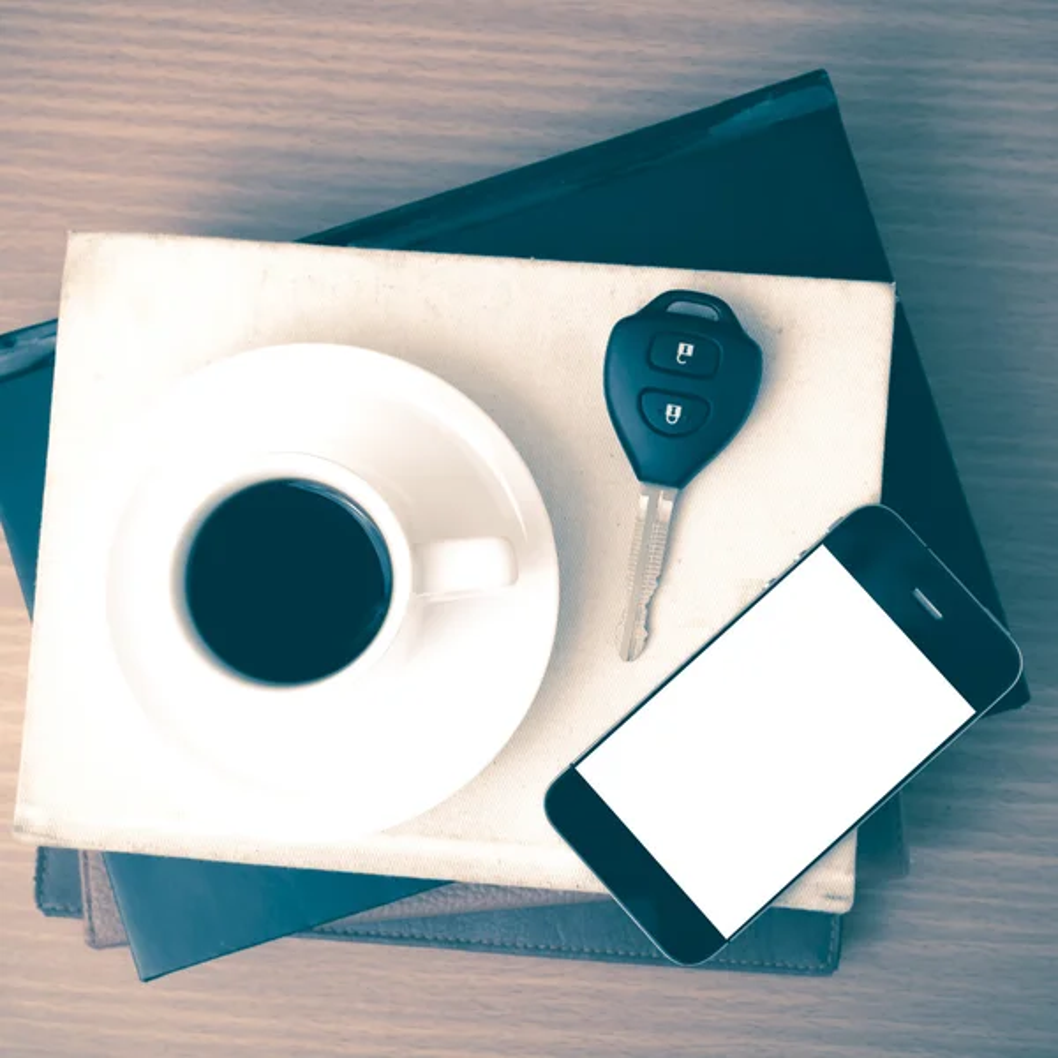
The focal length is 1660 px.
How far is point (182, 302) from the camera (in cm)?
44.5
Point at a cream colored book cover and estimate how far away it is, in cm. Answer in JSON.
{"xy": [566, 461], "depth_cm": 44.2}
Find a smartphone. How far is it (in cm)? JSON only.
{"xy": [782, 736], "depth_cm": 44.7}
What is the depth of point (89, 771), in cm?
44.6
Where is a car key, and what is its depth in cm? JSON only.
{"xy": [674, 418], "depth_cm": 43.0}
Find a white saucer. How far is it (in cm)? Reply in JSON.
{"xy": [401, 697], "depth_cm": 43.5}
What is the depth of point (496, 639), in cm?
43.1
